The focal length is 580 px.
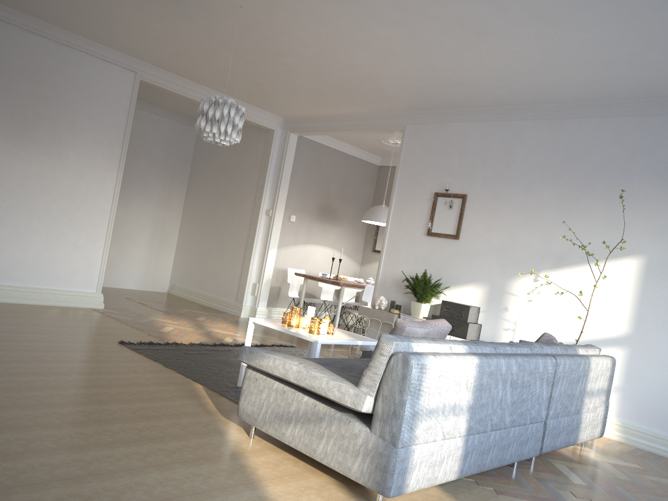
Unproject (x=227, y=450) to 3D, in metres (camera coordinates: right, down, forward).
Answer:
(-0.52, 0.94, 2.86)

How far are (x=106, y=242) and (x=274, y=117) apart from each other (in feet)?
9.21

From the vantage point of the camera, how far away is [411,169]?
253 inches

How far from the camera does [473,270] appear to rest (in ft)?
18.8

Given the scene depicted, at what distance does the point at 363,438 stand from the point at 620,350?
3137 mm

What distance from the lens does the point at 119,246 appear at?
8.64 meters

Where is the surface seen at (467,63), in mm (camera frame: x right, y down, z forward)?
(1087, -1597, 4713)

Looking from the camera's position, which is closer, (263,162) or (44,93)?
(44,93)

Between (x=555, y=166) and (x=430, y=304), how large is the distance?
1.78m

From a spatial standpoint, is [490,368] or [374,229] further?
[374,229]

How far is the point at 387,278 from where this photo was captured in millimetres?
6461

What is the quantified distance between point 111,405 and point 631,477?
321 centimetres

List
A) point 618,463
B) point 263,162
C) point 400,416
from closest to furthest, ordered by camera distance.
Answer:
point 400,416, point 618,463, point 263,162

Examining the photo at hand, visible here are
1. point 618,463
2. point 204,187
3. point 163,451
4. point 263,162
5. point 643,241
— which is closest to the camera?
point 163,451

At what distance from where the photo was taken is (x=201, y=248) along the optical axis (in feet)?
28.9

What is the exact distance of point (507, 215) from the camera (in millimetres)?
5559

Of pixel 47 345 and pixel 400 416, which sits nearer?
pixel 400 416

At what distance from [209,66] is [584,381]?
4714mm

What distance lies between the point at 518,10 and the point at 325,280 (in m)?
4.29

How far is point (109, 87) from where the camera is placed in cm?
627

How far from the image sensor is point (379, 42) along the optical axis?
15.1ft

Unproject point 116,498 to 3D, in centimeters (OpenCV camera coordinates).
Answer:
(-81, 89, 216)

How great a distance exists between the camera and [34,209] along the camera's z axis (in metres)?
5.89
